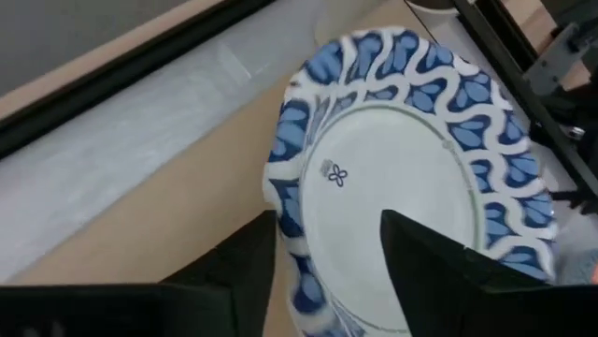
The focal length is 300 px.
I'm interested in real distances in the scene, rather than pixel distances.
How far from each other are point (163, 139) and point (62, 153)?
84mm

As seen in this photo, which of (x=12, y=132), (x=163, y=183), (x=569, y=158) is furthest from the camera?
(x=569, y=158)

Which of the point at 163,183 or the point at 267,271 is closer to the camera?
the point at 267,271

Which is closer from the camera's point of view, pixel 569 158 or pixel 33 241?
pixel 33 241

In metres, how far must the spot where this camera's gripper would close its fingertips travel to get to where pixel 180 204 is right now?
0.086

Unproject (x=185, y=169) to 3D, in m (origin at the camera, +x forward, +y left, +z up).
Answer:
(0.160, 0.061, 0.001)

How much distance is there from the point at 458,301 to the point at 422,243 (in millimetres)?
17

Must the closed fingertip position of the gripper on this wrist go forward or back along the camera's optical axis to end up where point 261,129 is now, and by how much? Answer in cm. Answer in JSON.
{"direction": "forward", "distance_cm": 6.7}

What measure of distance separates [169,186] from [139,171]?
156 millimetres

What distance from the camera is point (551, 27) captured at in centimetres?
54.6

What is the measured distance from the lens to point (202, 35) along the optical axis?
0.323 m

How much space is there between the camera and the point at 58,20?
295mm

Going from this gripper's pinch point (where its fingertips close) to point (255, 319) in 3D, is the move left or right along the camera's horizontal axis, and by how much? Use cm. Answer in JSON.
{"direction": "left", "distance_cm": 2.2}

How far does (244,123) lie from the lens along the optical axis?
6.86 inches

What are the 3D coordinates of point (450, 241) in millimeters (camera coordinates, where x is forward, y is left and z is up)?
(78, -39, -18)

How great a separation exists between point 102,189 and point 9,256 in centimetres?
8.3

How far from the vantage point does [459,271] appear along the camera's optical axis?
0.207 ft

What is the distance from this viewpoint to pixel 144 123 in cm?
29.4

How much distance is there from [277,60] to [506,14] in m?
0.383

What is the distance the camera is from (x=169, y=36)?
1.018ft

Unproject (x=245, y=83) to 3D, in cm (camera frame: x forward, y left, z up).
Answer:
(33.6, 6.3, 9.8)

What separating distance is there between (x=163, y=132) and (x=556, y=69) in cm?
59.2

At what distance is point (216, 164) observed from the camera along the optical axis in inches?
6.50

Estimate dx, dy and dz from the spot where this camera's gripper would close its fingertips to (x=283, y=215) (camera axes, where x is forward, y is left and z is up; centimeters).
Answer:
(0.7, 1.7, 0.2)

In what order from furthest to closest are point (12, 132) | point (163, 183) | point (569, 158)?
point (569, 158) → point (12, 132) → point (163, 183)

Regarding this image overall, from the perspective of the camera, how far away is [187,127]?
30.8cm

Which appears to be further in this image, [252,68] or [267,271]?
[252,68]
